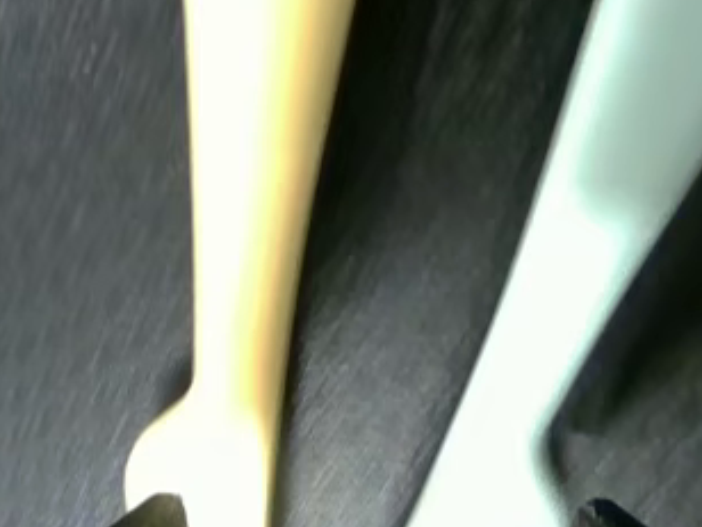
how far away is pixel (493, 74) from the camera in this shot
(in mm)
87 millimetres
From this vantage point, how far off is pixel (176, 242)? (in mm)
106 millimetres
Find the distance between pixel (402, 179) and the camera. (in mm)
95 millimetres
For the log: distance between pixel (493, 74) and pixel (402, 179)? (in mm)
17 millimetres
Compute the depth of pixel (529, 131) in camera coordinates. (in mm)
89 millimetres
